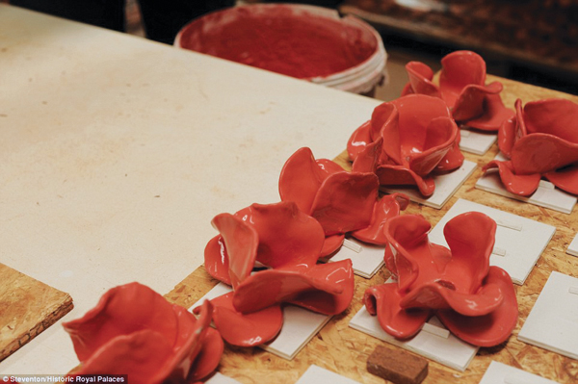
the white board at 536,198 real-world length: 0.091 m
the red poppy flower at 284,274 width across: 0.111 m
object length the ceramic petal at 299,288: 0.090 m
physical length of the ceramic tile at 290,329: 0.088 m
required jaw opening for the red ceramic poppy at 445,281: 0.106 m
proximity winner the red poppy flower at 284,274 vs the white board at 536,198: the red poppy flower
the bucket of red glaze at 294,42 span: 0.304 m
